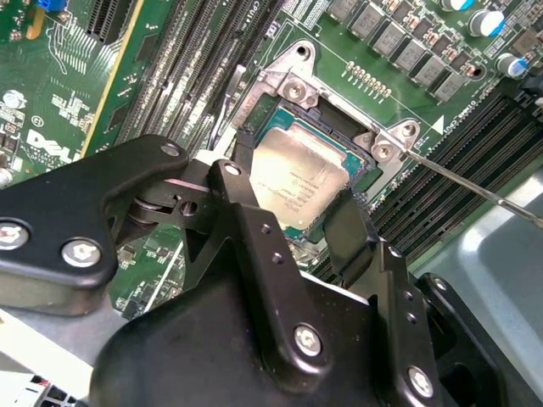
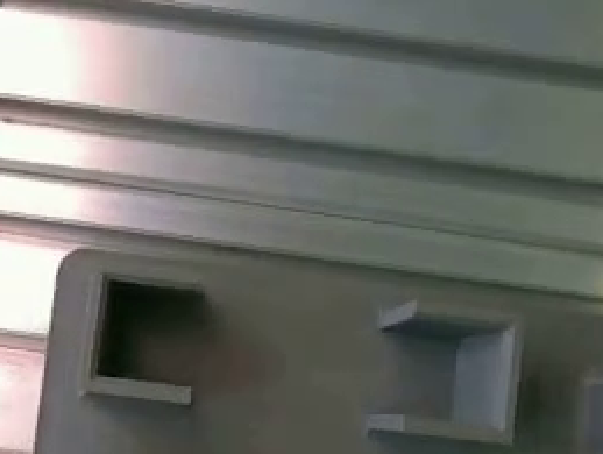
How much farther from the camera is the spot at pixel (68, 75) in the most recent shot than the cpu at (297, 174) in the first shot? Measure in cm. 17.0
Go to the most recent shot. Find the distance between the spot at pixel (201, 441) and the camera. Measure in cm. 29.7
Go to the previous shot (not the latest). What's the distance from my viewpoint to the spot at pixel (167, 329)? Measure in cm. 5.8
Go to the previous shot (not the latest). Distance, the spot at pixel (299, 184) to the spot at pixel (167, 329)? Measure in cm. 10.2
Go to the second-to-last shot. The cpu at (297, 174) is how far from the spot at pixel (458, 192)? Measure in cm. 7.7
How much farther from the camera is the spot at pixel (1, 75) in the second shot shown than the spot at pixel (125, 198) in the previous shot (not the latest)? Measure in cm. 22.9
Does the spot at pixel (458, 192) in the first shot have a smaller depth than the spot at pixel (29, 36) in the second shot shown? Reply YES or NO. YES
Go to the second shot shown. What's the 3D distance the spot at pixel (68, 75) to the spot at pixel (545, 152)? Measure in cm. 16.5
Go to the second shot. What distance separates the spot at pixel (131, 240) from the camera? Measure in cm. 31.3
